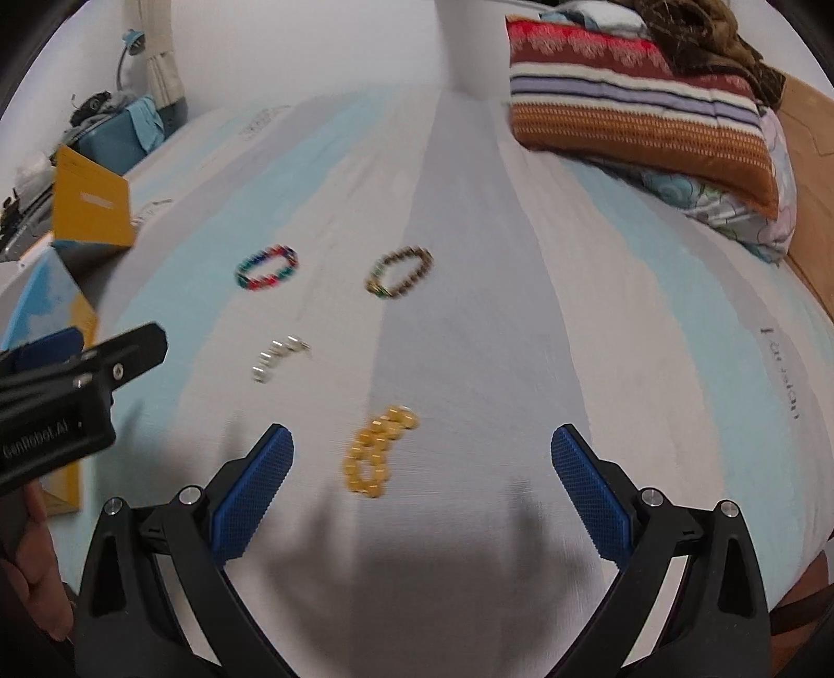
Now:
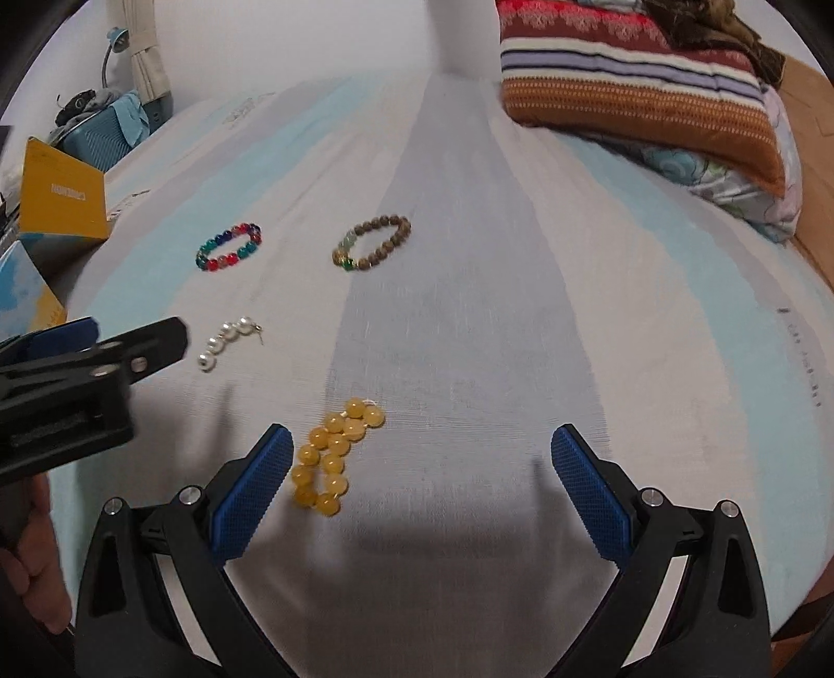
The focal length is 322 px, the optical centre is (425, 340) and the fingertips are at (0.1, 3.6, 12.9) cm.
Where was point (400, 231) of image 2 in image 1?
[422, 263]
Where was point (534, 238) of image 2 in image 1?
[537, 268]
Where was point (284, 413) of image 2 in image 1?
[334, 419]
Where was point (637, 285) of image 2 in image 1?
[626, 311]
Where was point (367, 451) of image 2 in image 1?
[403, 448]
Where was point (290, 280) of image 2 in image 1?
[329, 304]
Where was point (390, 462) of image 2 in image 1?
[422, 456]
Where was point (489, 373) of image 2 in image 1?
[501, 387]
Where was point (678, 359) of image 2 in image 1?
[659, 378]
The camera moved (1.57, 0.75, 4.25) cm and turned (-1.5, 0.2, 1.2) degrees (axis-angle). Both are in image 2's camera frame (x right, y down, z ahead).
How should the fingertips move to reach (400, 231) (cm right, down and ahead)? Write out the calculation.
Match in image 1: (422, 263)
Lens distortion: too large to triangulate
Depth ≈ 23.7 cm
Right of the camera ≈ -1.9 cm
Down from the camera ≈ -8.4 cm
From the fingertips = (right, down, depth) − fingertips = (-1.9, -8.4, 23.7) − (0.1, 3.6, 12.9) = (-2.0, -12.0, 10.8) cm
Would closing now pinch that exact spot? no
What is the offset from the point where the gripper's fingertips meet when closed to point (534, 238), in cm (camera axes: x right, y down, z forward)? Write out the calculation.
Match in image 1: (537, 268)
Lens distortion: too large to triangulate
Depth ≈ 25.3 cm
Right of the camera ≈ 9.3 cm
Down from the camera ≈ -8.7 cm
From the fingertips = (right, down, depth) − fingertips = (9.3, -8.7, 25.3) − (0.1, 3.6, 12.9) = (9.2, -12.3, 12.4) cm
Would closing now pinch that exact spot? no
